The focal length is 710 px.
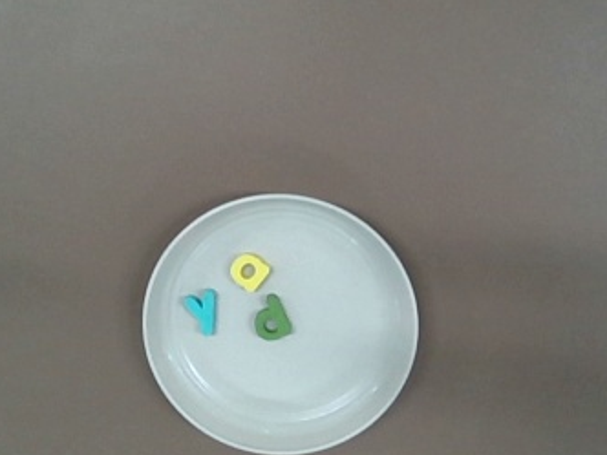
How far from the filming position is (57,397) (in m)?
0.552

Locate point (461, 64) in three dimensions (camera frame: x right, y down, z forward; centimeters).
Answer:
(11.0, -11.3, 49.3)

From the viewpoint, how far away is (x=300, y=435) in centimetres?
53.9

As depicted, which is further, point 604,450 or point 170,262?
point 604,450

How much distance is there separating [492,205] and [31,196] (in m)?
0.337

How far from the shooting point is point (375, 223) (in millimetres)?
517

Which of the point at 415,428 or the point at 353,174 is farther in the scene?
the point at 415,428

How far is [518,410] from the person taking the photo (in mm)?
542

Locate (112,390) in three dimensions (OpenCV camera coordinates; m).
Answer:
(-0.149, 0.127, 0.550)

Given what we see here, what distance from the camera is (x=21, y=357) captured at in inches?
21.50

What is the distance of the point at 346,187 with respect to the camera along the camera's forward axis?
51.2cm

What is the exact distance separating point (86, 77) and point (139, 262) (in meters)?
0.139

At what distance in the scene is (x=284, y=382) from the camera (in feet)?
1.770

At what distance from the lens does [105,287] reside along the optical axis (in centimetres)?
53.3

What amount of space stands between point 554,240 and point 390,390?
0.535 ft

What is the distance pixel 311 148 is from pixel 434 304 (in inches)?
5.79

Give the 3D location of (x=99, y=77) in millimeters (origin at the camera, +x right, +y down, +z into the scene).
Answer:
(-144, -106, 501)

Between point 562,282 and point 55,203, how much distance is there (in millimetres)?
378

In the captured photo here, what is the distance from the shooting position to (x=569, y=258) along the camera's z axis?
518mm

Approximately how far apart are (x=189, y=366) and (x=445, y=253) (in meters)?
0.210
